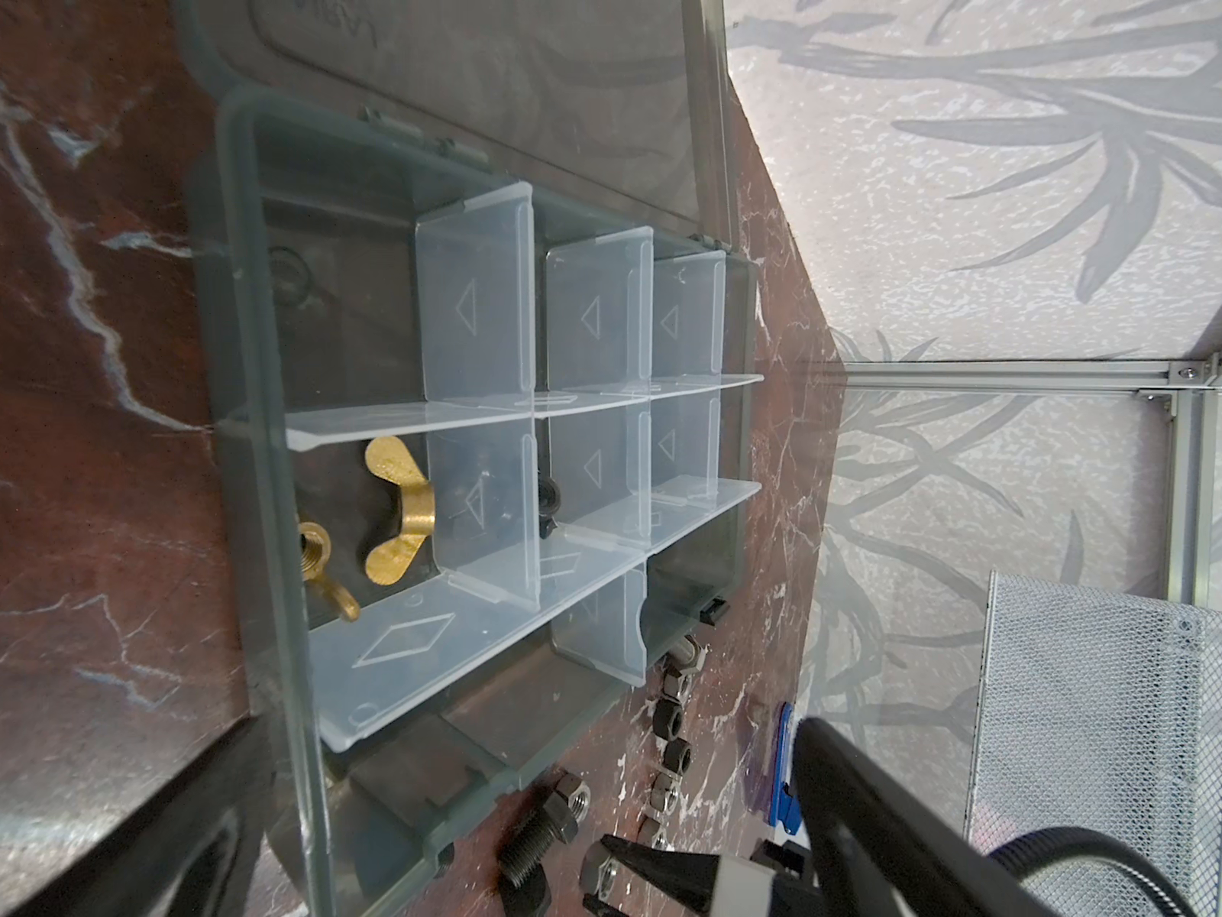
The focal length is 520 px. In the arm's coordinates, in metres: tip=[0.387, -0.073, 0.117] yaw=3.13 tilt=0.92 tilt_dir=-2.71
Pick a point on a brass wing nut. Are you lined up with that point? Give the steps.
Brass wing nut: at (390, 463)
Spot straight below the gripper: (272, 605)
Gap right in the image: about 0.037 m
Gap up in the image: about 0.039 m
Image right, in the arm's axes = (cos(yaw), sin(yaw)) = (cos(3.13), sin(3.13)) = (-1.000, 0.012)
Image up, in the arm's axes = (-sin(yaw), cos(yaw)) = (-0.012, -1.000)
Move = gap right * image right + gap up * image up = 0.037 * (-1.000, 0.012) + 0.039 * (-0.012, -1.000) = (-0.037, -0.039) m
Goal = tip + move = (0.387, -0.073) + (-0.037, -0.039) = (0.350, -0.112) m
Distance to move = sqrt((-0.037)^2 + (-0.039)^2) = 0.054 m
Lined up (within 0.02 m)? 0.054 >= 0.02, so no
